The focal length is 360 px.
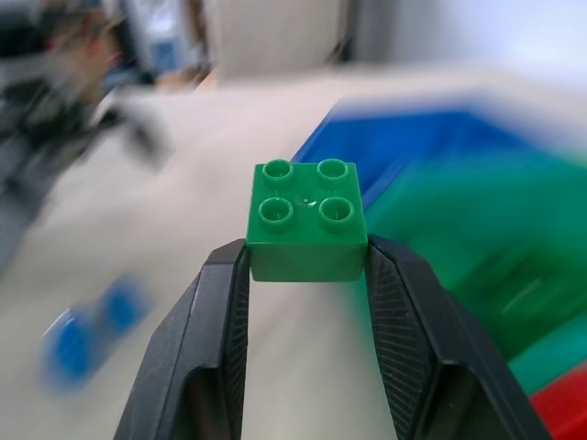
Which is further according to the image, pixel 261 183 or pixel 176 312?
pixel 261 183

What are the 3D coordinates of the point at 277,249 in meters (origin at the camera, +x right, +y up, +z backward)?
(-0.003, -0.008, -0.096)

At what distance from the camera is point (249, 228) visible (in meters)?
0.098

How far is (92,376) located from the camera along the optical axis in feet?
0.647

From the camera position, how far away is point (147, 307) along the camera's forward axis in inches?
9.27

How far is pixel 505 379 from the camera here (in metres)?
0.054

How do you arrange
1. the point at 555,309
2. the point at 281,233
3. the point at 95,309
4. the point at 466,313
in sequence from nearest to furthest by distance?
the point at 466,313
the point at 281,233
the point at 555,309
the point at 95,309

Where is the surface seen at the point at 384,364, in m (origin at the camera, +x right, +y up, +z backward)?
(0.021, -0.032, -0.078)

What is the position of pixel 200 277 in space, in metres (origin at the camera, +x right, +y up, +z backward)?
(-0.018, -0.012, -0.074)

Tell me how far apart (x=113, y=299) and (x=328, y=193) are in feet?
0.625

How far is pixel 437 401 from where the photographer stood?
59 mm

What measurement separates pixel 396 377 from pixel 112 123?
0.268m

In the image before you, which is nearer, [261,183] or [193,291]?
[193,291]

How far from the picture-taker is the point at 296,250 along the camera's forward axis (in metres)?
0.096

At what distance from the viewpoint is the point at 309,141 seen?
300 mm

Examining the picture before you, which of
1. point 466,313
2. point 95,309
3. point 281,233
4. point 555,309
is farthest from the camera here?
point 95,309

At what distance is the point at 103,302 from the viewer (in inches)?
9.40

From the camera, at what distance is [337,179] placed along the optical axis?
105 millimetres

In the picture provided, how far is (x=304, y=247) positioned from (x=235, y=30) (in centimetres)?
100.2

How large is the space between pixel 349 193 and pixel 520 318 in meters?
0.147

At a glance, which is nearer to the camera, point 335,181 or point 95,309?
point 335,181

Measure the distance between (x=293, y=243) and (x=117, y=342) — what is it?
6.76 inches

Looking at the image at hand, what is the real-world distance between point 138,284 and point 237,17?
0.882 metres
